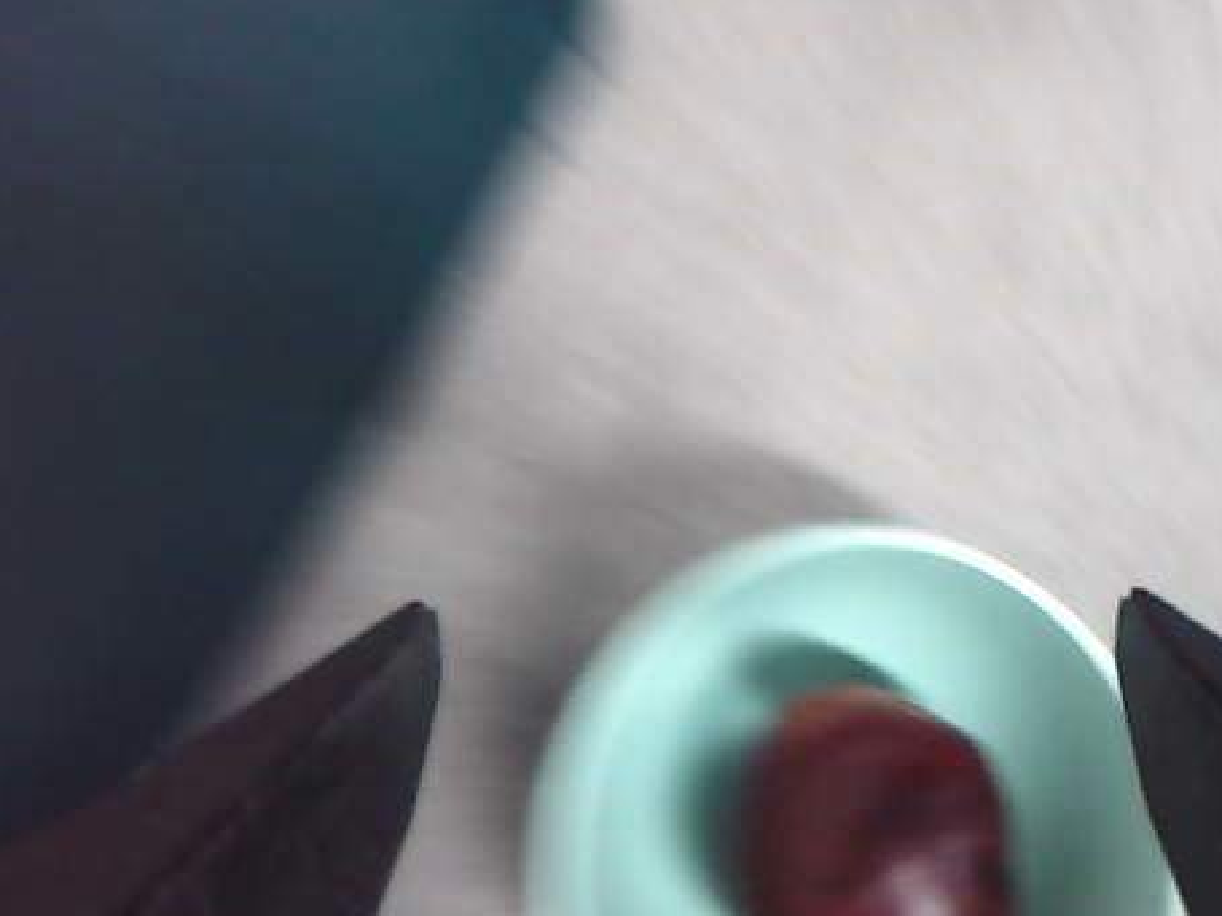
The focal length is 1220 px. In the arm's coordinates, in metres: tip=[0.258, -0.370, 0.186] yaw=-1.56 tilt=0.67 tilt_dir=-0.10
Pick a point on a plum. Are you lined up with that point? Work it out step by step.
Plum: at (874, 826)
Where the gripper would land if lowered vertically: (732, 684)
Gap right in the image ≈ 0.025 m
Gap up in the image ≈ -0.027 m
Image right, in the arm's axes = (cos(yaw), sin(yaw)) = (cos(-1.56), sin(-1.56)) = (0.011, -1.000)
Image up, in the arm's axes = (-sin(yaw), cos(yaw)) = (1.000, 0.011)
Move = gap right × image right + gap up × image up = 0.025 × (0.011, -1.000) + (-0.027) × (1.000, 0.011) = (-0.027, -0.025) m
Target = tip + move = (0.258, -0.370) + (-0.027, -0.025) = (0.231, -0.395) m
Distance to move = √((-0.027)² + (-0.025)²) = 0.037 m
Lined up (within 0.02 m)? 0.037 ≥ 0.02, so no
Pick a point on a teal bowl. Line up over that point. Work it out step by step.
Teal bowl: at (796, 611)
Where the gripper would land if lowered vertically: (732, 684)
Gap right in the image ≈ 0.014 m
Gap up in the image ≈ 0.015 m
Image right, in the arm's axes = (cos(yaw), sin(yaw)) = (cos(-1.56), sin(-1.56)) = (0.011, -1.000)
Image up, in the arm's axes = (-sin(yaw), cos(yaw)) = (1.000, 0.011)
Move = gap right × image right + gap up × image up = 0.014 × (0.011, -1.000) + 0.015 × (1.000, 0.011) = (0.015, -0.014) m
Target = tip + move = (0.258, -0.370) + (0.015, -0.014) = (0.273, -0.384) m
Distance to move = √(0.015² + (-0.014)²) = 0.021 m
Lined up already (within 0.02 m)? 0.021 ≥ 0.02, so no
